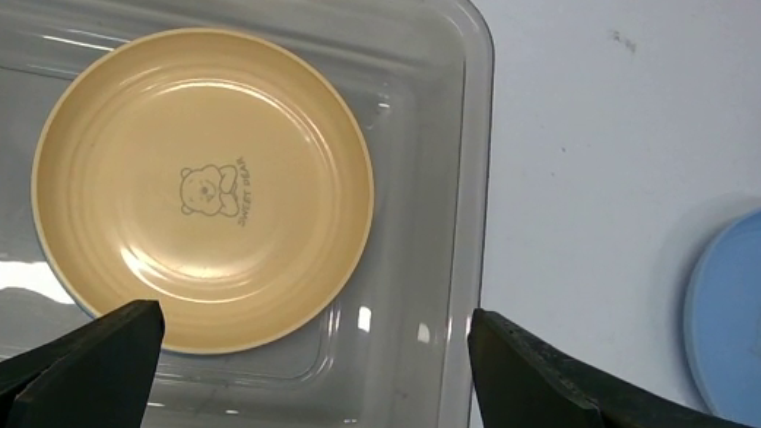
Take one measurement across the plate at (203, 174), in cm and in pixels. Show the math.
True size: about 19.4 cm
Edge pixels: (50, 116), (357, 260)
Size in the image = sqrt((357 - 50)^2 + (260 - 116)^2) = 339 px
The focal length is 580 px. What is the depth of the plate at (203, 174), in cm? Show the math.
Distance = focal length * true size / size in the image = 580 * 19.4 / 339 = 33.2 cm
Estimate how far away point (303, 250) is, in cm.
35.6
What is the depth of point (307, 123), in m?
0.37
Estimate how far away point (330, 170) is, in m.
0.37
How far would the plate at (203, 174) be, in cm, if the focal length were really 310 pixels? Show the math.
Distance = focal length * true size / size in the image = 310 * 19.4 / 339 = 17.7 cm
